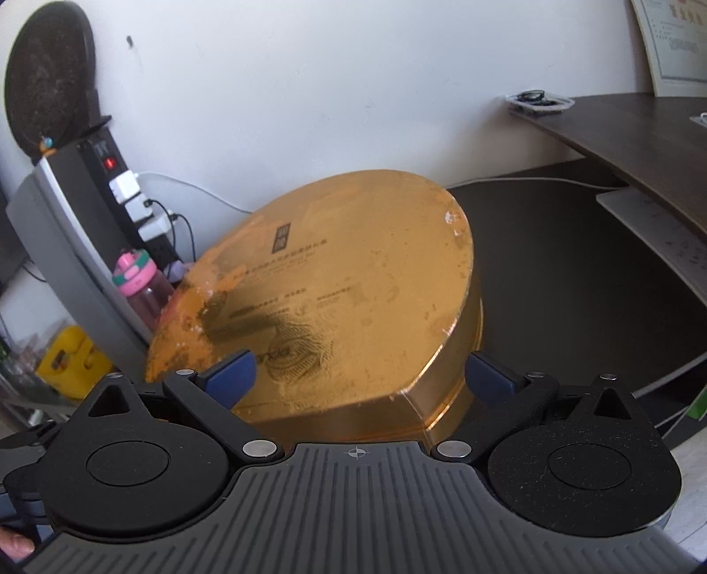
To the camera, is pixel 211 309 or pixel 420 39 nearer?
pixel 211 309

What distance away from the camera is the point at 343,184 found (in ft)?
1.257

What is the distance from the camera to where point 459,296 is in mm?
208

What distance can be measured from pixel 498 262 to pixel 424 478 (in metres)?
0.378

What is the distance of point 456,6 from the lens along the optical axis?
15.05 inches

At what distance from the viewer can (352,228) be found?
0.311 meters

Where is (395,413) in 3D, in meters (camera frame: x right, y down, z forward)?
(0.022, 0.085, 0.195)

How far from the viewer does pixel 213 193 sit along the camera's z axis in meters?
0.602

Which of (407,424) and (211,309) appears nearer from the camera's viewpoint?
(407,424)

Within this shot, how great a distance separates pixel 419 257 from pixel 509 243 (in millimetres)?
226

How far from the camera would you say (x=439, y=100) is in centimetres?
49.0

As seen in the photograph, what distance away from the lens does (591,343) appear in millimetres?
253

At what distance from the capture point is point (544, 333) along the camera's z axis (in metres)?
0.285

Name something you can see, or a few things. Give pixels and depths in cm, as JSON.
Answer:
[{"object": "dark desk", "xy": [575, 274], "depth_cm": 32.5}]

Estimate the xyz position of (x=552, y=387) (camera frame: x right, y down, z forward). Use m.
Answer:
(0.055, 0.031, 0.079)

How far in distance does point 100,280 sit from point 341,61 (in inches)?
23.07

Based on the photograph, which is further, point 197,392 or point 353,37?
point 353,37

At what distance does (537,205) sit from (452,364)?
1.220 ft
